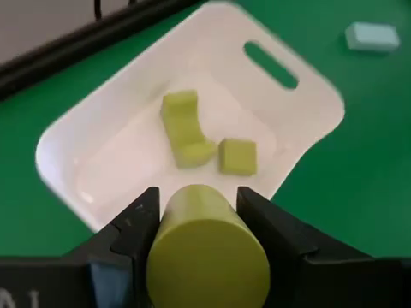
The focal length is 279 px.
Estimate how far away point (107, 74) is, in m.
0.279
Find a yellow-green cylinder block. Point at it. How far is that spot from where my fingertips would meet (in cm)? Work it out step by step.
Where the fingertips would meet: at (197, 205), depth ≈ 11.0 cm
Yellow-green cylinder block: at (205, 251), depth ≈ 6.6 cm
Ahead = object depth - fingertip depth = 6.6 - 11.0 = -4.4 cm
Right of the fingertips ≈ -0.2 cm
Down from the fingertips ≈ 0.4 cm
Straight-line distance = √(ahead² + right² + down²) = √((-4.4)² + (-0.2)² + 0.4²) = 4.4 cm
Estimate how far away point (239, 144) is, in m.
0.256
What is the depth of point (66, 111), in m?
0.258
